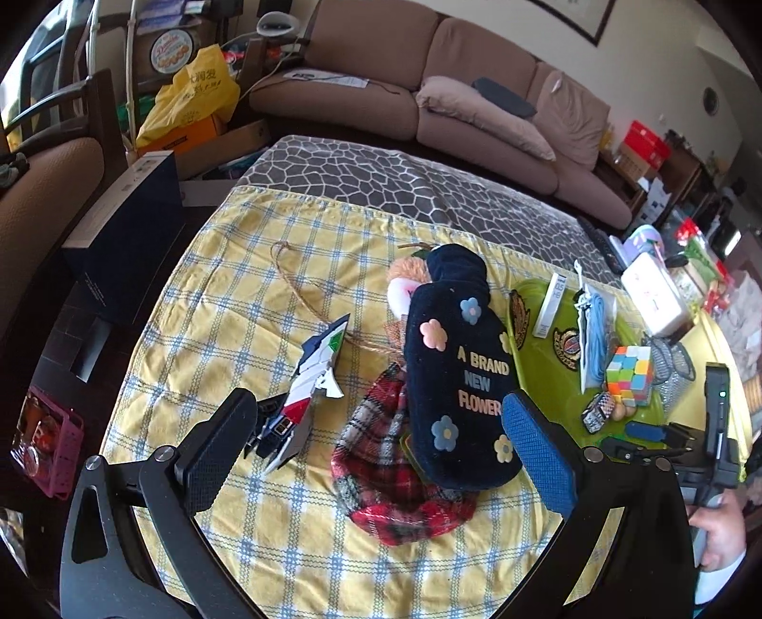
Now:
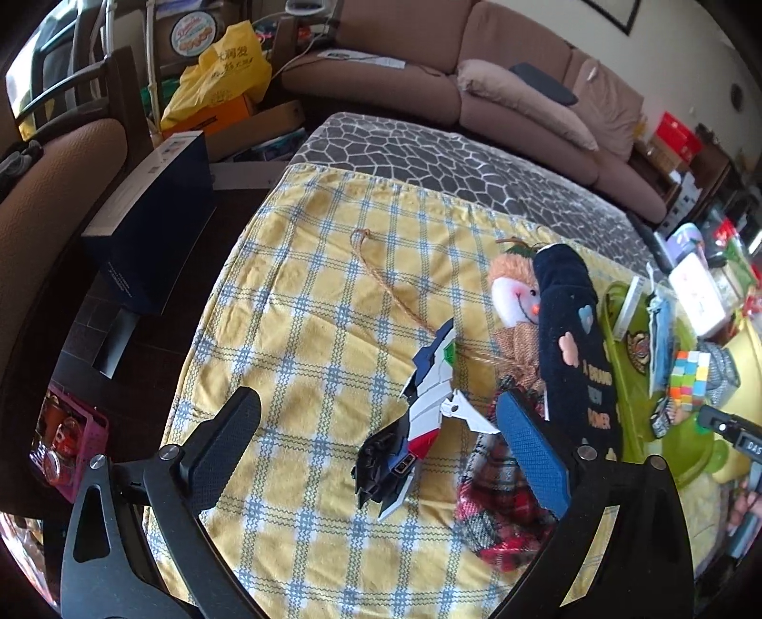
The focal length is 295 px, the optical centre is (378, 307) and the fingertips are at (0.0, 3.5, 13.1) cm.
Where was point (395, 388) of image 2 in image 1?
[291, 370]
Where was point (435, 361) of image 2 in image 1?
[319, 346]
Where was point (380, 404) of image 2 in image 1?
[278, 383]
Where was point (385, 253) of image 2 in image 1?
[300, 261]
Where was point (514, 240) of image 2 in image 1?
[420, 245]
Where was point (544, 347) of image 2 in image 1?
[407, 332]
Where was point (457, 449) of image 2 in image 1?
[342, 424]
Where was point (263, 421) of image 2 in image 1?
[186, 389]
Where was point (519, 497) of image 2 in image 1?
[400, 473]
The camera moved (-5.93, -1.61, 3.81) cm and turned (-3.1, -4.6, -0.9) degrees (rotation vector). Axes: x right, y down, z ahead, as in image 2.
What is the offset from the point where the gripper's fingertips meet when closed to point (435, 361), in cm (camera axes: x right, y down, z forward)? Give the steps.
Same point in image 1: (319, 346)
Lens distortion: small
Without the rotation = (319, 346) rotated by (3.1, 4.6, 0.9) degrees = (343, 329)
Shift in x = 343 − 435 = -92 px
Pixels from centre = 343 − 378 = -35 px
Depth = (focal length × move right − pixels from centre × move ahead) ÷ shift = (295 × (-5.93) − (-35) × 3.81) ÷ (-92) = (-1749.35 − (-133.35)) ÷ (-92) = -1616 ÷ (-92) = 17.6 cm
Right of the camera = (x − centre x) × depth ÷ focal length = (435 − 378) × 17.6 ÷ 295 = 3.4 cm
Down from the camera = (y − centre y) × depth ÷ focal length = (361 − 307) × 17.6 ÷ 295 = 3.2 cm
Offset = (right, down, depth) − fingertips = (3.4, 3.2, 17.6) − (0.0, 3.5, 13.1) = (3.4, -0.3, 4.5) cm
Between the fingers? no
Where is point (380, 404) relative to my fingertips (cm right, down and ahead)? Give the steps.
Same point in image 1: (278, 383)
Lens distortion: too large to triangulate
Depth by eye ≈ 17.3 cm
Right of the camera ≈ 0.1 cm
Down from the camera ≈ 6.0 cm
Offset = (right, down, depth) − fingertips = (0.1, 6.0, 17.3) − (0.0, 3.5, 13.1) = (0.1, 2.5, 4.2) cm
Between the fingers? no
